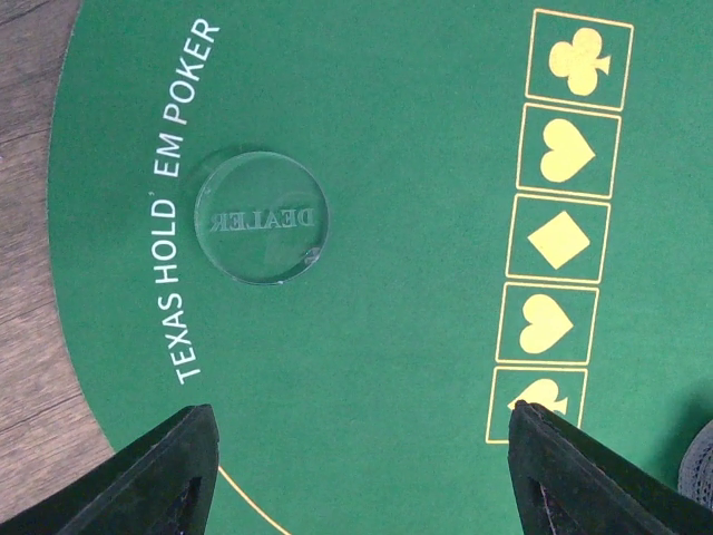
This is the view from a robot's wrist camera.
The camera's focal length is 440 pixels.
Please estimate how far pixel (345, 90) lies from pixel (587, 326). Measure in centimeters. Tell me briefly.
The estimated distance from pixel (587, 326) to pixel (345, 90) is 17.7 cm.
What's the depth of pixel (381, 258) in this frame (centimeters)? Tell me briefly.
The picture puts pixel (381, 258) at a depth of 21.5 cm.
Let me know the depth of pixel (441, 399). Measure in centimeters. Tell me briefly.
The range from the camera to pixel (441, 399) is 22.9 cm.
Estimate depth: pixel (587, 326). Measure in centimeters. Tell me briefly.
From the lens, pixel (587, 326) is about 23.7 cm away.
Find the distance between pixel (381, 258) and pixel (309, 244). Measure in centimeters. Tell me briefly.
The distance of pixel (381, 258) from pixel (309, 244) is about 3.6 cm.
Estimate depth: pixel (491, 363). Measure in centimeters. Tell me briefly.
The depth of pixel (491, 363) is 23.1 cm.
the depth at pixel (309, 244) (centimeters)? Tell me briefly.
Looking through the camera, pixel (309, 244) is about 20.5 cm away.
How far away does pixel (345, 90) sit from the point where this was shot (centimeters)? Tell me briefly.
Pixel (345, 90) appears at a camera distance of 20.3 cm.
